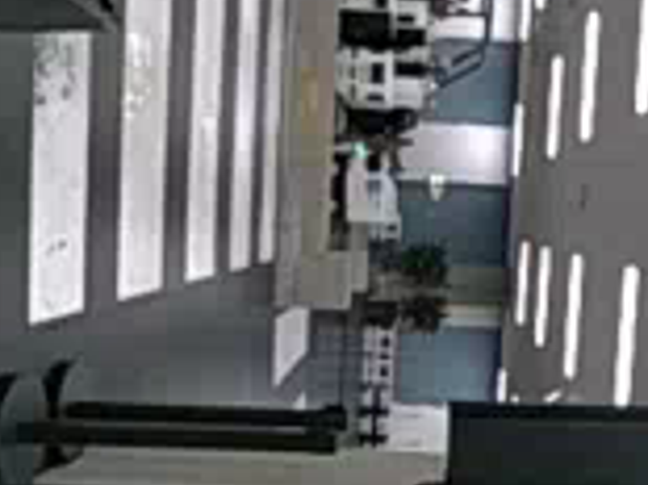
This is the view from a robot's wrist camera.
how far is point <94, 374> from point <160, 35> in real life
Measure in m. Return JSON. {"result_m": 1.35}
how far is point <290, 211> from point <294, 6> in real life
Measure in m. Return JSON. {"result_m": 1.45}
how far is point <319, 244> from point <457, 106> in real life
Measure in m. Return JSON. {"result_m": 4.89}
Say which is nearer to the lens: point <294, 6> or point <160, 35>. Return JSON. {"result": "point <160, 35>"}
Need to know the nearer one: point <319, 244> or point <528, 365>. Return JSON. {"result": "point <319, 244>"}
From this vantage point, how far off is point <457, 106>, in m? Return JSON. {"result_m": 11.11}
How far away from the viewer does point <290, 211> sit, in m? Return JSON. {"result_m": 6.75}
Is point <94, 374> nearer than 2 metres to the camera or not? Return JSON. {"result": false}
